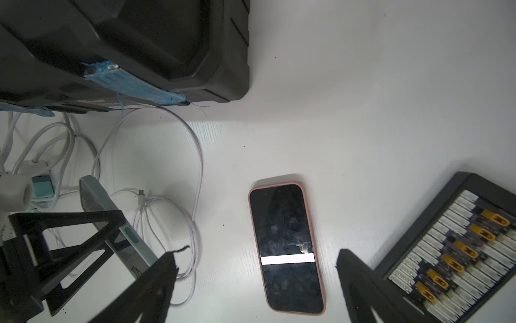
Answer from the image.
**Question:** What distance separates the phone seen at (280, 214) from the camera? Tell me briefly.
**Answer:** Close to 8.9 inches.

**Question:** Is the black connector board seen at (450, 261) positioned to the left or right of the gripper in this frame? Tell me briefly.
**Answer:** Confirmed: right.

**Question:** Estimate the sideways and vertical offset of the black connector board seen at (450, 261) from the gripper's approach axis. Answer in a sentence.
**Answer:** The sideways and vertical offset from the gripper's axis to the black connector board seen at (450, 261) is 6.9 inches to the right and 2.5 inches down.

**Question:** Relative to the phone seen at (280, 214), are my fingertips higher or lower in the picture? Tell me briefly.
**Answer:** In the picture, the fingertips appear lower than the phone seen at (280, 214).

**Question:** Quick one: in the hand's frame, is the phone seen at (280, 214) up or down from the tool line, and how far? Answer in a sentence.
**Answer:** In the gripper frame, the vertical correction needed to align with the phone seen at (280, 214) is 2.8 inches down.

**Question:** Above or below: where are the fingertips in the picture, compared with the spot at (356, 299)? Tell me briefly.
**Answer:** The fingertips appear above the spot at (356, 299) in the picture.

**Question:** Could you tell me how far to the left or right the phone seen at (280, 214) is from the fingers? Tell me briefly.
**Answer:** Close to 1.2 inches to the right.

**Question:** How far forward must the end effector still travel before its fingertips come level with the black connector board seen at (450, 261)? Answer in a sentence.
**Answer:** The black connector board seen at (450, 261) is 1.8 inches ahead.

